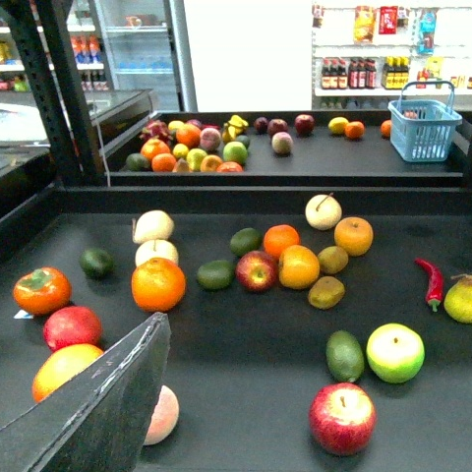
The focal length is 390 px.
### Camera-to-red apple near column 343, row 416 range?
47.3 centimetres

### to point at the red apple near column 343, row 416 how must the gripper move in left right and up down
right: 5.2 centimetres, down: 35.2 centimetres

